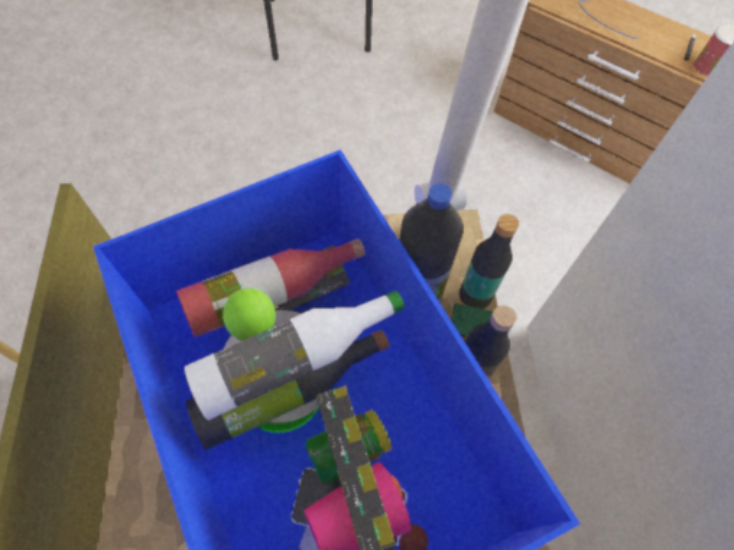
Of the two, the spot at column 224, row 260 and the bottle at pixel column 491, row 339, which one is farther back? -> Looks like the spot at column 224, row 260.
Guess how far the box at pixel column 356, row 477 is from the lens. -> About 24.2 in from the camera.
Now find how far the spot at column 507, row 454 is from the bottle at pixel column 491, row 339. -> ~5.8 in
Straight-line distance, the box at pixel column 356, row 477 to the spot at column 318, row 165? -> 18.6 in or so.
